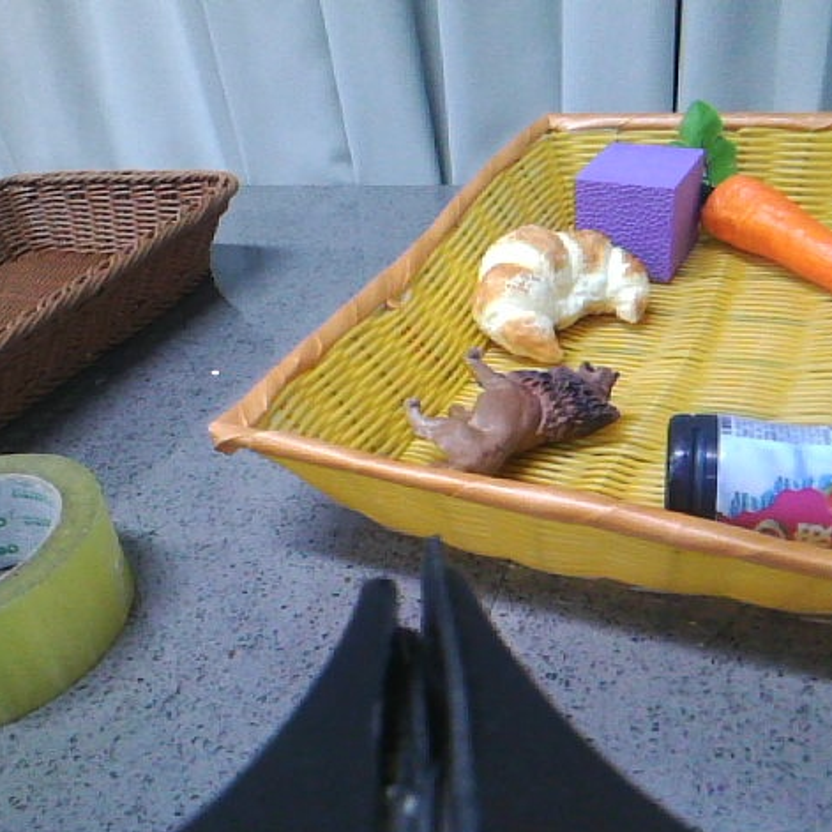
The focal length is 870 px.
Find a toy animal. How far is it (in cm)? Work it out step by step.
Pixel: (523, 408)
Opposite edges: (421, 437), (598, 365)
Size in pixels = sqrt((598 - 421)^2 + (437 - 365)^2) = 191 px
Real size ≈ 8.9 cm
Distance from the camera = focal length * real size / size in pixels = 870 * 8.9 / 191 = 40.5 cm
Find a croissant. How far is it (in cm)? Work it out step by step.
Pixel: (548, 281)
Opposite edges: (475, 284), (645, 307)
Size in pixels = sqrt((645 - 475)^2 + (307 - 284)^2) = 172 px
Real size ≈ 9.5 cm
Distance from the camera = focal length * real size / size in pixels = 870 * 9.5 / 172 = 48.1 cm
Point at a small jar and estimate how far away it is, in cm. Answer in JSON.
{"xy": [785, 481], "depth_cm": 30.6}
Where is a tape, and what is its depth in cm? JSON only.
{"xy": [9, 636], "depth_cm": 30.2}
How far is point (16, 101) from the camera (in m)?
0.890
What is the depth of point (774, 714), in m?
0.282
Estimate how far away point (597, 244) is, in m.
0.485
